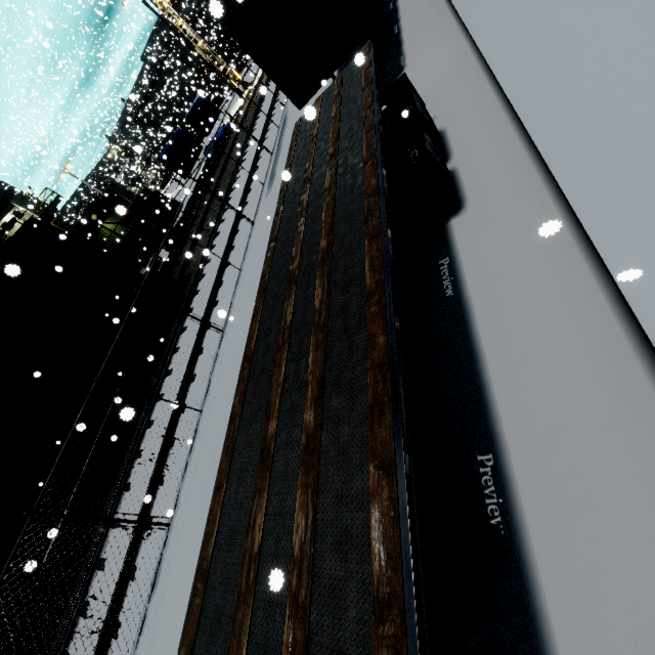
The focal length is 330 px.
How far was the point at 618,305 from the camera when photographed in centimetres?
283

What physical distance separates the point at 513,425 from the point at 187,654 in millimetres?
3173

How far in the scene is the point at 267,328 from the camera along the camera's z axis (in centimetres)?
383

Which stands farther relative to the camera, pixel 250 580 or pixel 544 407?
pixel 544 407

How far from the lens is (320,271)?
3.48 metres

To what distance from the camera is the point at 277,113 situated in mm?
15383

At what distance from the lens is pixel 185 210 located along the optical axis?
2417 cm

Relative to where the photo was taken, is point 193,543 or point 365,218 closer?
point 365,218

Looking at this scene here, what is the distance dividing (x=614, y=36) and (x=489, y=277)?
9.21 ft

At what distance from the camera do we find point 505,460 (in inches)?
115

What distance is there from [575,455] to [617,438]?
1.02 ft

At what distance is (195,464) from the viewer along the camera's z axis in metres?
6.29

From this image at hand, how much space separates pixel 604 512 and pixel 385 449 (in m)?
1.76

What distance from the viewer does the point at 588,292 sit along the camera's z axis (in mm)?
3029

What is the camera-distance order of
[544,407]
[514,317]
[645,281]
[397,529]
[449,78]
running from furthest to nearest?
[449,78], [514,317], [544,407], [645,281], [397,529]

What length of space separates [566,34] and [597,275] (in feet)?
10.9

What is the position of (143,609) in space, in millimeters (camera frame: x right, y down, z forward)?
(-2949, 4527, 5258)

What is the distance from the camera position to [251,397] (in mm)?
3400

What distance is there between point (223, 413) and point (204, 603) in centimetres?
409

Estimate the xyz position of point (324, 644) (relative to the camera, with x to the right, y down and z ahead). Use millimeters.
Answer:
(-14, 1684, 1741)

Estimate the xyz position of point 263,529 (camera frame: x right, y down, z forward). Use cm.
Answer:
(-47, 150, 243)

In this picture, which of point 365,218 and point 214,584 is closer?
point 214,584

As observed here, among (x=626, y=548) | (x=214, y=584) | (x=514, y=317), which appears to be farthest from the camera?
(x=514, y=317)
